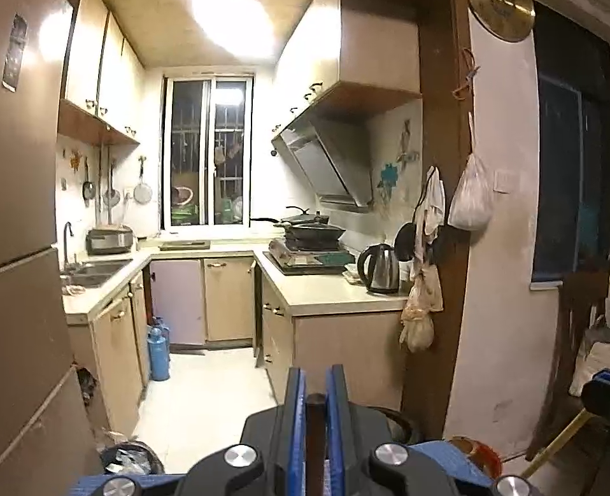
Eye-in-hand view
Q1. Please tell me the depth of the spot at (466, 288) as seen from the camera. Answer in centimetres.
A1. 134.0 centimetres

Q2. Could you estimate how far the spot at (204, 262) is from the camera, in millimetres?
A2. 2860 millimetres

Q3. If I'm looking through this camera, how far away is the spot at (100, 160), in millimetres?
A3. 2883 millimetres

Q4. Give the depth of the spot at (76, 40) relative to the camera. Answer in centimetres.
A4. 138.8 centimetres

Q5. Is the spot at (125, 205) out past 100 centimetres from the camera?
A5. yes

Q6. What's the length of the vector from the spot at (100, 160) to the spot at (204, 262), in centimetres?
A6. 127.6 centimetres

